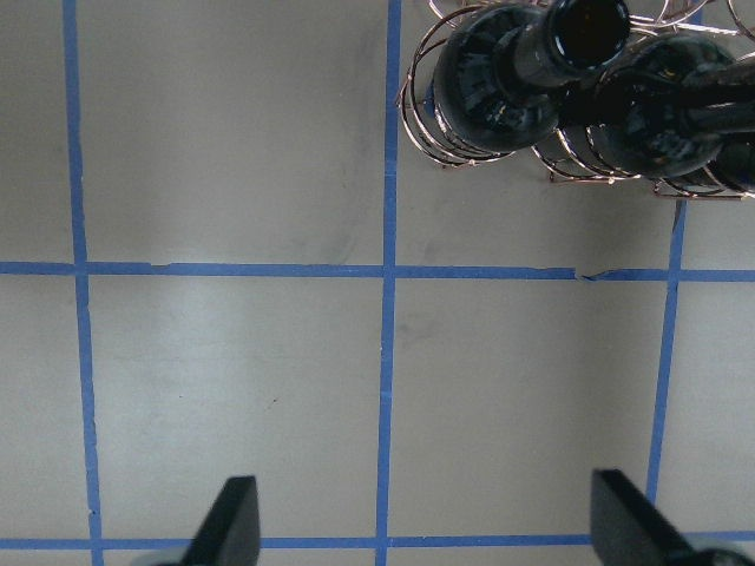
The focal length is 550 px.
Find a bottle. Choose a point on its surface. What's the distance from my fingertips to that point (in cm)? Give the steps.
Where the fingertips would meet: at (421, 484), depth ~ 16.0 cm
Bottle: at (667, 105), depth ~ 25.8 cm
Forward = object depth - fingertip depth = 25.8 - 16.0 = 9.8 cm
Right of the fingertips ~ 12.3 cm
Down from the fingertips ~ -14.3 cm
Total distance = sqrt(forward**2 + right**2 + down**2) = sqrt(9.8**2 + 12.3**2 + (-14.3)**2) = 21.3 cm
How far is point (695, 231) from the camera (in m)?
0.448
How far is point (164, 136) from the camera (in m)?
0.417
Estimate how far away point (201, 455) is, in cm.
45.6
